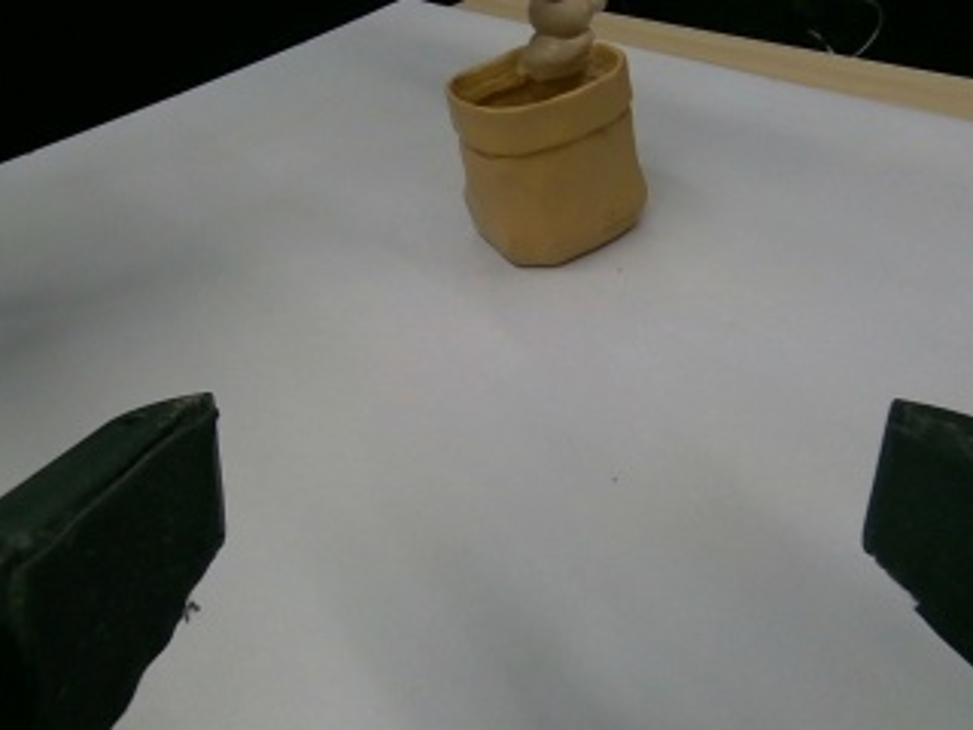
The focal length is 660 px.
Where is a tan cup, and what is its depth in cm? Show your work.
Pixel: (554, 190)
Opposite edges: (466, 168), (634, 140)
Size in the image = sqrt((634 - 466)^2 + (168 - 140)^2) = 170 px
Physical size ≈ 7.3 cm
Distance = focal length * physical size / size in the image = 660 * 7.3 / 170 = 28.3 cm
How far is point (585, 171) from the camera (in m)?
0.28
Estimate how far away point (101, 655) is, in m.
0.06
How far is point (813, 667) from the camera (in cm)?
16.8
